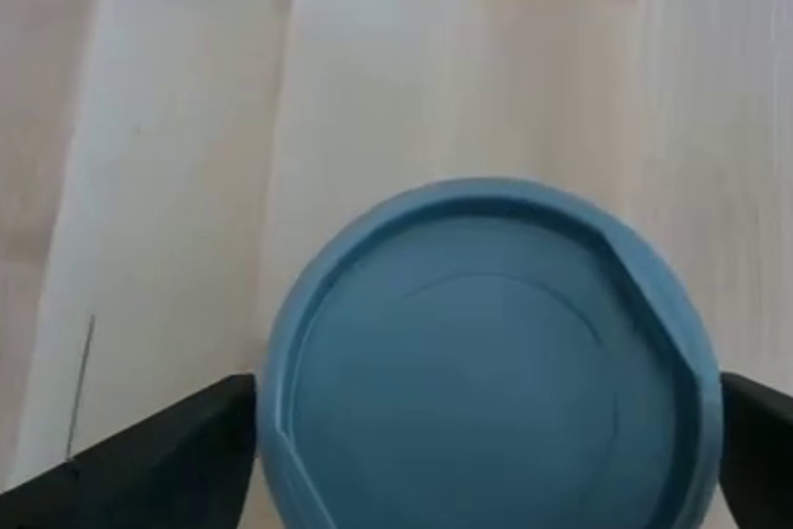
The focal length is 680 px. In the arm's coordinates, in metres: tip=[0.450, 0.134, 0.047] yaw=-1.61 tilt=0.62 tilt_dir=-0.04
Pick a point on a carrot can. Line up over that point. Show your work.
Carrot can: at (488, 471)
Going straight down, the gripper lands at: (498, 414)
Offset right in the picture ≈ -0.004 m
Offset up in the picture ≈ -0.009 m
Picture right, in the arm's axes = (cos(yaw), sin(yaw)) = (cos(-1.61), sin(-1.61)) = (-0.039, -0.999)
Picture up, in the arm's axes = (-sin(yaw), cos(yaw)) = (0.999, -0.039)
Move = offset right × picture right + offset up × picture up = -0.004 × (-0.039, -0.999) + (-0.009) × (0.999, -0.039) = (-0.009, 0.004) m
New position = tip + move = (0.450, 0.134) + (-0.009, 0.004) = (0.441, 0.138) m
Length of the move = √((-0.009)² + 0.004²) = 0.010 m
Lined up before moving (within 0.02 m)? 0.010 < 0.02, so yes
